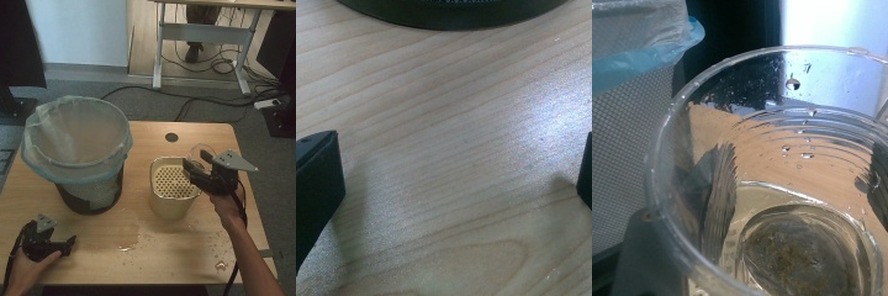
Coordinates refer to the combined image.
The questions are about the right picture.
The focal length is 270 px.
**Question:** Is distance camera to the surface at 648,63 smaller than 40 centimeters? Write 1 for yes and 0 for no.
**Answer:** 1

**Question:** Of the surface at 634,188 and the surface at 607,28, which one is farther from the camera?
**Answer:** It's the surface at 634,188.

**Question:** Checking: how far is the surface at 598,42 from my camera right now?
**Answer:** About 19.2 centimeters from the camera.

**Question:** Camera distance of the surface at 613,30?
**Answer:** 19.5 centimeters or so.

